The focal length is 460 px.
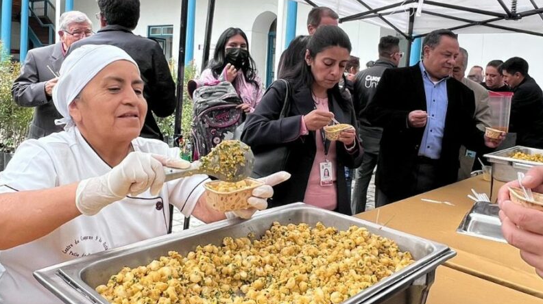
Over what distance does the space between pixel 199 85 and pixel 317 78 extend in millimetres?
1215

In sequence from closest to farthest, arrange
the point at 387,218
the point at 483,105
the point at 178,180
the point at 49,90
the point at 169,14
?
the point at 178,180 → the point at 387,218 → the point at 49,90 → the point at 483,105 → the point at 169,14

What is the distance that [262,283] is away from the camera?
4.25 ft

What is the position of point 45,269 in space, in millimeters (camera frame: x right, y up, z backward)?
(-535, -279, -1059)

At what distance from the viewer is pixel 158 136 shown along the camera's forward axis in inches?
123

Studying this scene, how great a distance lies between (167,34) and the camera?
1595 cm

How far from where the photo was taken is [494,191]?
3259mm

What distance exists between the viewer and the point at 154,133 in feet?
10.2

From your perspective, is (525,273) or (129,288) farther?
(525,273)

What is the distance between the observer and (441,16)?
208 inches

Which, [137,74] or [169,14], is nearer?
[137,74]

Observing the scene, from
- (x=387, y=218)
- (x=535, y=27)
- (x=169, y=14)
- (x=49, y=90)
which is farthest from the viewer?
(x=169, y=14)

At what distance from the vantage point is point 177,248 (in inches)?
53.3

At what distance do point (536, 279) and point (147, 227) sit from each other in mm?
1564

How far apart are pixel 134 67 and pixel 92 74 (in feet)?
0.47

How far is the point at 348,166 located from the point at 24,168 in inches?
69.0

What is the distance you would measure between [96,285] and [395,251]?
37.0 inches

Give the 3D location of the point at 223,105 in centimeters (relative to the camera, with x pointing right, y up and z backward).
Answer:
(-34, 34, -324)

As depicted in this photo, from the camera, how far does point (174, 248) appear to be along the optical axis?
4.41 feet

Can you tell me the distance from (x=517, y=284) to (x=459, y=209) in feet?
3.36

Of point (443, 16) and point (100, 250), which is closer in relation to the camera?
point (100, 250)

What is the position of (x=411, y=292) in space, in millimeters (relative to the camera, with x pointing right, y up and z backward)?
(384, -388, -1280)

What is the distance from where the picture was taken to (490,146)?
132 inches
